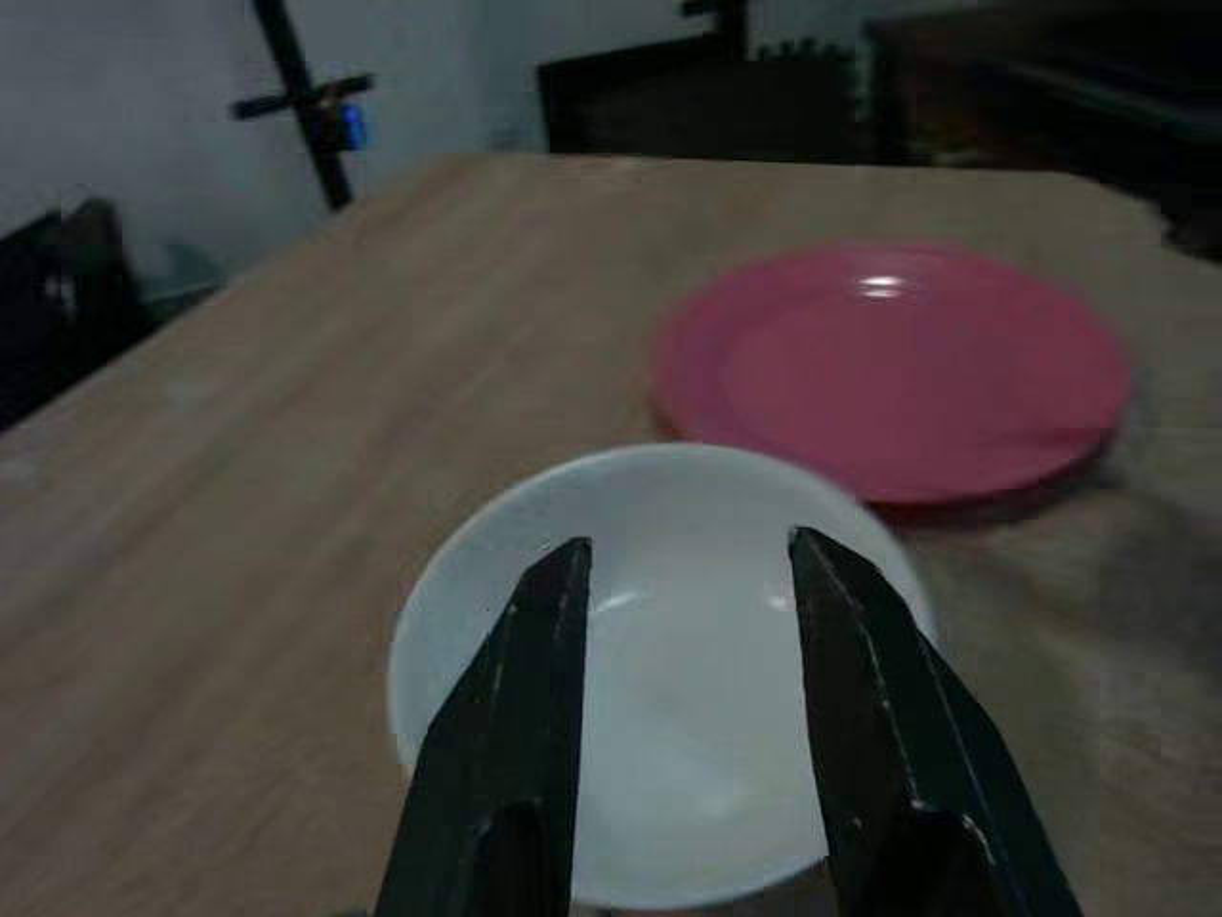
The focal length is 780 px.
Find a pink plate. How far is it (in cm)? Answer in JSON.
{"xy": [886, 365], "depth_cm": 35.4}
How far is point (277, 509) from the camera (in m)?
0.344
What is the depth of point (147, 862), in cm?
22.9
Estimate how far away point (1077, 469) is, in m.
0.286
